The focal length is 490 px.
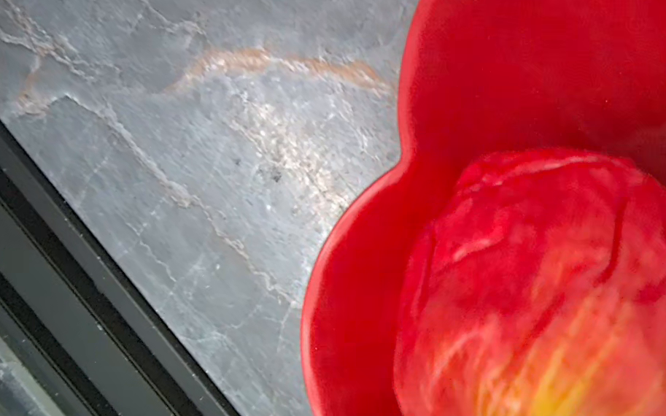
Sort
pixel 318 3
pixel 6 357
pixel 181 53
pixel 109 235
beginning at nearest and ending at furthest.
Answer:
pixel 318 3
pixel 181 53
pixel 109 235
pixel 6 357

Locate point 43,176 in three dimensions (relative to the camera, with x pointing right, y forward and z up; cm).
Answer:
(-10.3, 21.7, 1.1)

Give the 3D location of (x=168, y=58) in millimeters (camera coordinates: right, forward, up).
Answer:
(-53, 190, 48)

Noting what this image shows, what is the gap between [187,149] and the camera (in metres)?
0.19

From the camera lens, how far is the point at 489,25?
10.7 centimetres

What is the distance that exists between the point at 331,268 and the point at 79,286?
0.14 metres

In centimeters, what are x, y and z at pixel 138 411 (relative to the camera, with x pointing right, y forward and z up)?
(-7.2, 21.6, -7.5)

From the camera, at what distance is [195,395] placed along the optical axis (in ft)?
0.68

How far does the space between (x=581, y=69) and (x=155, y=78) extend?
5.67 inches

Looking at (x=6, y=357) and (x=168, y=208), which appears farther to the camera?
(x=6, y=357)

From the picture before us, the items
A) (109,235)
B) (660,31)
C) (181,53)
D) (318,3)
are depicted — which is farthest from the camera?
(109,235)

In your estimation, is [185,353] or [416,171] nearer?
[416,171]

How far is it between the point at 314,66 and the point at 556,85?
0.268 feet

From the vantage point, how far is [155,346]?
210 mm

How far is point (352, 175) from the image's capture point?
17.0 centimetres

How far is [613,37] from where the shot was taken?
11.4cm

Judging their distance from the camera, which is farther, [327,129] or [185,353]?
[185,353]

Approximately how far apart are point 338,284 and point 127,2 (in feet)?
0.42

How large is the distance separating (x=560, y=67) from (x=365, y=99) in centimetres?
6.6

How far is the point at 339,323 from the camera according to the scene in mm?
127

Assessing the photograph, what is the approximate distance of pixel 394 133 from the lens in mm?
162

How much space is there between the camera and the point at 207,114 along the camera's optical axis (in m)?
0.19

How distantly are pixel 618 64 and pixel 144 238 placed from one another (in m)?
0.17
